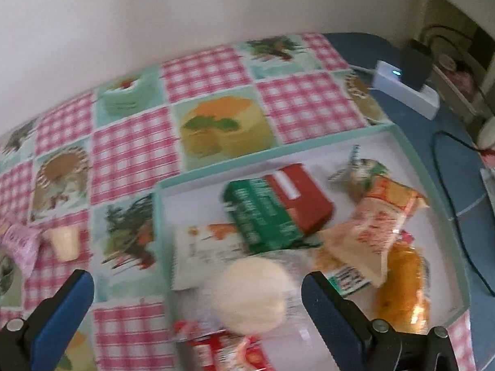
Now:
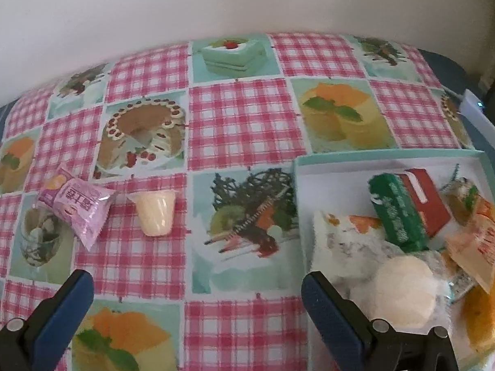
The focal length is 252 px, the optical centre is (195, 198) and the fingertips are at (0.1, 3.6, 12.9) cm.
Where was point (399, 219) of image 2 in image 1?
[250, 222]
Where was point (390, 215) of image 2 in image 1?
[241, 219]
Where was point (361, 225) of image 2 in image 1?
[221, 231]
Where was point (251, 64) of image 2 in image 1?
[141, 99]
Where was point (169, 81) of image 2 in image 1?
[78, 129]
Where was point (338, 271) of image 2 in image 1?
[196, 276]
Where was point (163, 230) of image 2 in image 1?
[73, 256]
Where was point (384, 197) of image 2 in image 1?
[237, 203]
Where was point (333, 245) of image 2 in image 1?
[193, 254]
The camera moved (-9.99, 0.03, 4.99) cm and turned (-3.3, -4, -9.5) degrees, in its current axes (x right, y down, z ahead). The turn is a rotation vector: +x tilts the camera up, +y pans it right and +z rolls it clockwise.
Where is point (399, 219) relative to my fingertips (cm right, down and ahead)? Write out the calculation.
Match in image 1: (250, 222)
Lens distortion: too large to triangulate
Depth ≈ 14.1 cm
Right of the camera ≈ 15.2 cm
Down from the camera ≈ 1.6 cm
From the fingertips = (right, down, depth) − fingertips = (15.2, 1.6, 14.1) − (0.1, 3.6, 12.9) = (15.1, -2.0, 1.2) cm
Between the fingers? no
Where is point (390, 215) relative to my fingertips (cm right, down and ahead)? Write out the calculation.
Match in image 1: (241, 219)
Lens distortion: too large to triangulate
Depth ≈ 14.9 cm
Right of the camera ≈ 14.8 cm
Down from the camera ≈ 1.3 cm
From the fingertips = (right, down, depth) − fingertips = (14.8, 1.3, 14.9) − (0.1, 3.6, 12.9) = (14.7, -2.3, 2.0) cm
Between the fingers? no
